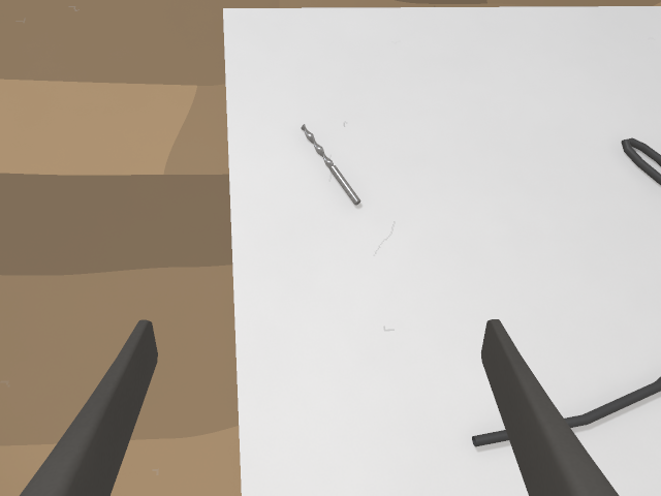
vertical offset, wrist-cam image, gripper line to the spot at 1,131
No need to be exact. Approximately 13 millimeters up.
What's the horizontal offset of the drill bit from the tool tip in this view? No need to be exact. My estimate is 6 millimeters right.
Estimate how much forward motion is left before the fingertips draw even with the spot at 114,303. No need to be exact. I'd say 68 millimeters.
Robot, is the spot at 327,94 under 80 millimeters from your finger tips? (Y/N) N
State the lateral offset of the spot at 1,131 with respect to the gripper tips. No need to be exact. 146 millimeters left or so.
Tool tip moves 200 millimeters along its heading. Still short of the drill bit afterwards? (Y/N) N
Is the spot at 114,303 located on the left relative to the gripper in this image? (Y/N) Y
Would the gripper still be short of the spot at 1,131 after advancing 200 millimeters in the direction it points? (Y/N) N
